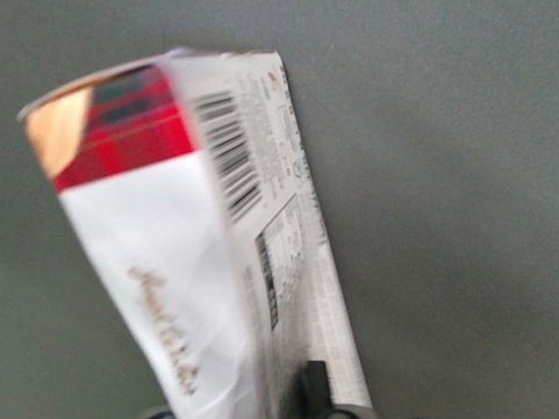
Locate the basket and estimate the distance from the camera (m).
Not in this picture.
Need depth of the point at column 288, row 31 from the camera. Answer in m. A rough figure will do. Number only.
0.16
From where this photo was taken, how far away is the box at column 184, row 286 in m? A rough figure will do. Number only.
0.09
